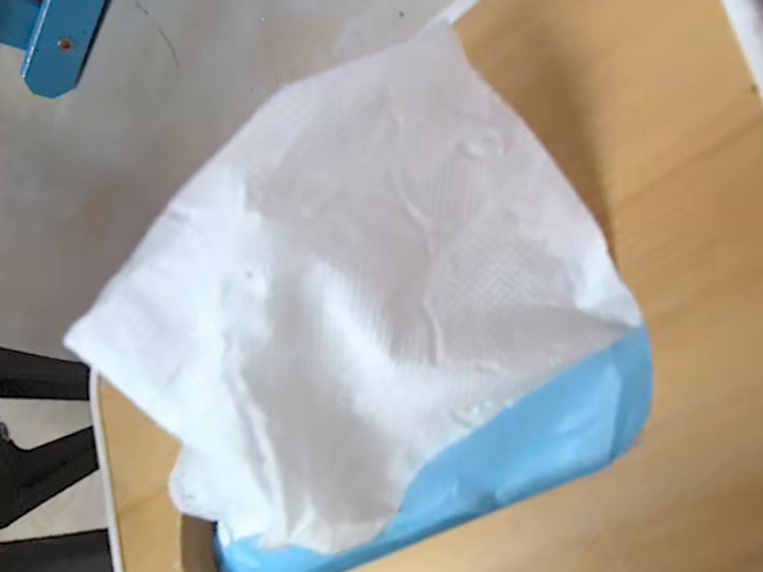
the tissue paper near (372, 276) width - 6.7 centimeters
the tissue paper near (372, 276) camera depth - 11.2 centimeters
